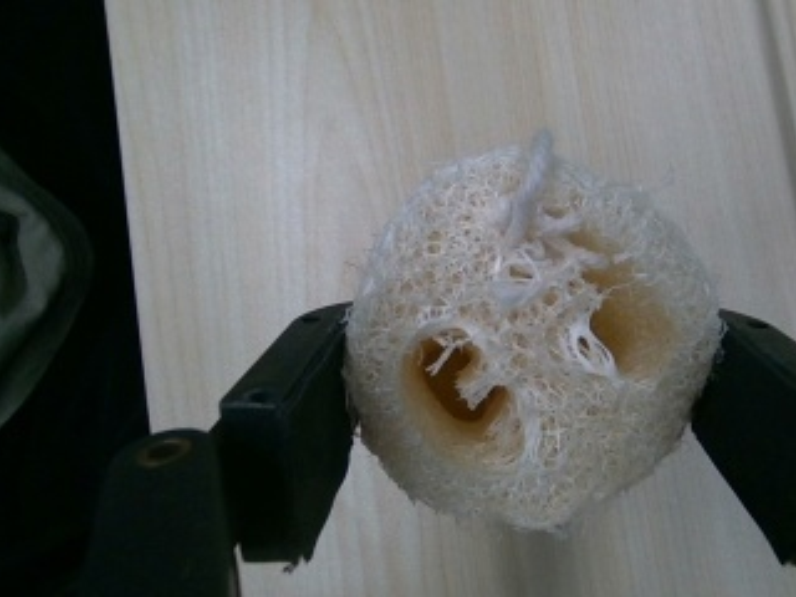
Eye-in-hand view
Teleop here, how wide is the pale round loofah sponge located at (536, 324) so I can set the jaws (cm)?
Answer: I'd estimate 5.1 cm.
